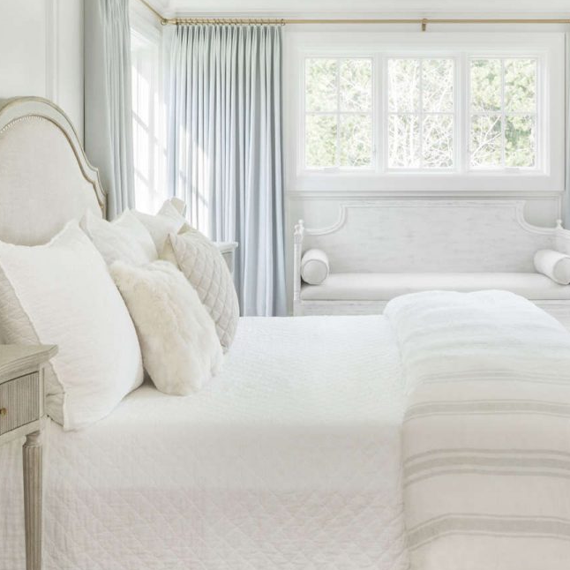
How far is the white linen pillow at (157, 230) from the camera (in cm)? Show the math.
Opposite edges: (134, 210), (163, 258)
True size: about 23.5 cm
Apparent size = sqrt((163 - 134)^2 + (258 - 210)^2) = 56 px
Focal length: about 980 px
Distance from the camera = focal length * true size / apparent size = 980 * 23.5 / 56 = 411.2 cm
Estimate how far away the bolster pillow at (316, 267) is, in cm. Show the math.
Opposite edges: (314, 248), (314, 286)
True size: about 23.5 cm
Apparent size = 286 - 248 = 38 px
Distance from the camera = focal length * true size / apparent size = 980 * 23.5 / 38 = 606.1 cm
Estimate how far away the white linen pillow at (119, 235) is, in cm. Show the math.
Opposite edges: (83, 217), (157, 259)
True size: about 29.7 cm
Apparent size = sqrt((157 - 83)^2 + (259 - 217)^2) = 85 px
Distance from the camera = focal length * true size / apparent size = 980 * 29.7 / 85 = 342.4 cm
